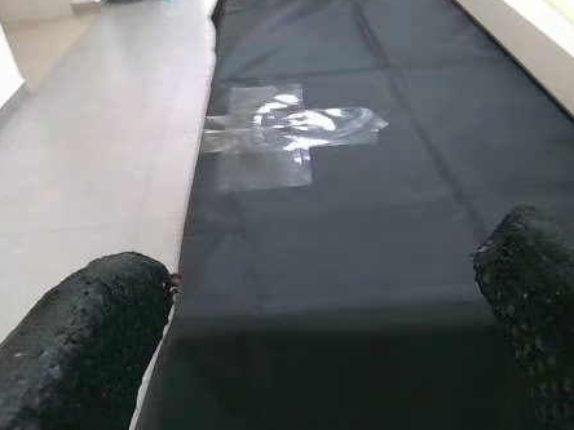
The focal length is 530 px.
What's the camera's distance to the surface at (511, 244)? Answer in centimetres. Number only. 9.3
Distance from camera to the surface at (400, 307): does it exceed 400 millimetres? Nope.
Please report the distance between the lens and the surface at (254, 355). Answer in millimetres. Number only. 234
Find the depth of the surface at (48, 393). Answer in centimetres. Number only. 6.1
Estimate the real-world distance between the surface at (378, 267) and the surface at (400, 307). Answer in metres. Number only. 0.024
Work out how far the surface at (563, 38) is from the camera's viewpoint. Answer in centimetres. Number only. 38.1
